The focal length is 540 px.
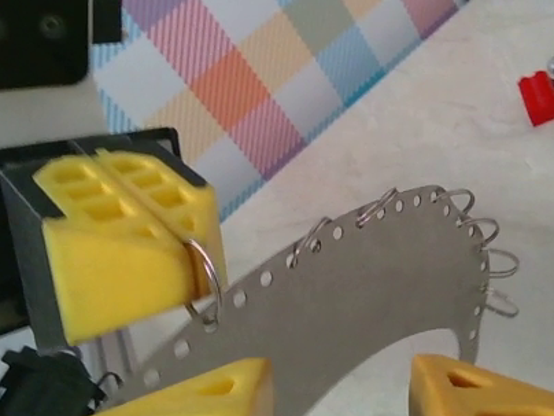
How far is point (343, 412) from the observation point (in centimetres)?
41.6

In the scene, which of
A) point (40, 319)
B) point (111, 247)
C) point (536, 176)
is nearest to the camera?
point (111, 247)

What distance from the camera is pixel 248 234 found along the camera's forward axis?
2.293ft

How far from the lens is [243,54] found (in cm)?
76.0

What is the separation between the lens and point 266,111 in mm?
800

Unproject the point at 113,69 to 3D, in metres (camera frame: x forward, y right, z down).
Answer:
(0.704, -0.208, -0.178)

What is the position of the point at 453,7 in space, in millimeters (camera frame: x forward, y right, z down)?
(868, 297, -338)

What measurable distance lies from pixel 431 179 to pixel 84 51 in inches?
16.91

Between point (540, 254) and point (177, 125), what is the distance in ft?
1.689

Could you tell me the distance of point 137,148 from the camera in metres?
0.187

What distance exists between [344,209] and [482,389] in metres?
0.534

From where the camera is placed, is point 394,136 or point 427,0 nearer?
point 394,136

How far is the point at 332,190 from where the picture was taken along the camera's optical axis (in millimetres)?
650

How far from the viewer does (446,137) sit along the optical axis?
58.7 cm

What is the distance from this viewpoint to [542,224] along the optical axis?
422mm

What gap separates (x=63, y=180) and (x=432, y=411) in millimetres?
130

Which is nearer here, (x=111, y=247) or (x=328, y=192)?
(x=111, y=247)
